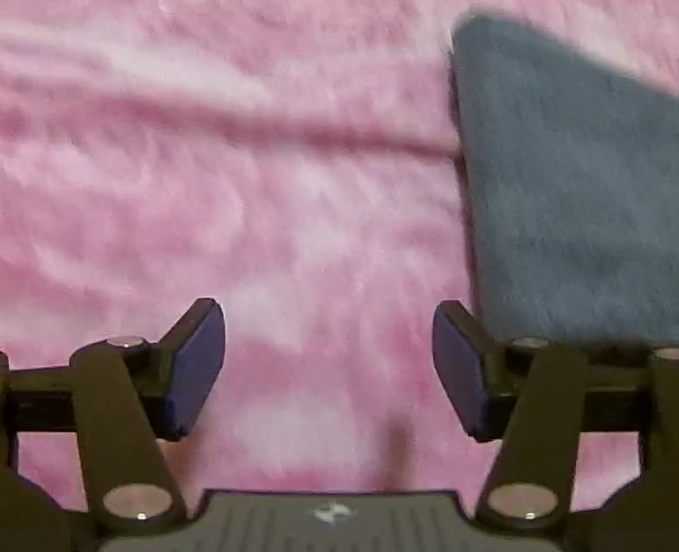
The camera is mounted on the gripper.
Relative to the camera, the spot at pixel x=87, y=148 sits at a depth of 21 centimetres.
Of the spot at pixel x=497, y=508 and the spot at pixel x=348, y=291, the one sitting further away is the spot at pixel x=348, y=291.
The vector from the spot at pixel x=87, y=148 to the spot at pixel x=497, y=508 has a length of 19 centimetres.
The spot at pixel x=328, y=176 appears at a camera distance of 24 centimetres.
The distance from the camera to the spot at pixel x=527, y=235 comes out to 23 centimetres.
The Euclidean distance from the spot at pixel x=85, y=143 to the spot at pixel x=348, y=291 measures 10 centimetres.
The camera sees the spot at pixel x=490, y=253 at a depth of 22 centimetres.
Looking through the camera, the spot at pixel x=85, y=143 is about 21 centimetres away.
